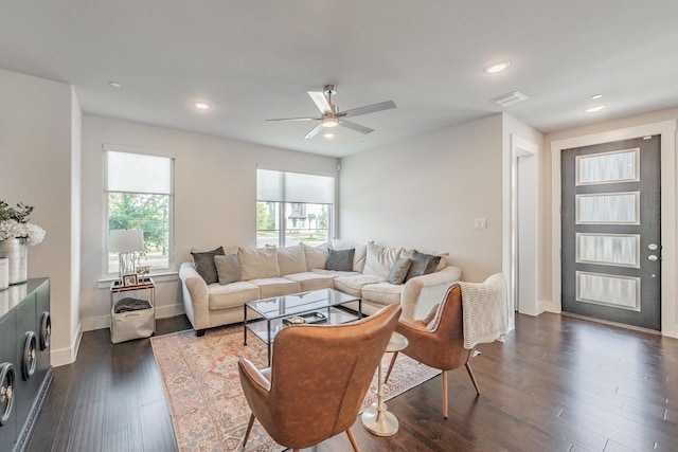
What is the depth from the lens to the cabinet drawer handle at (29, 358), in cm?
193.8
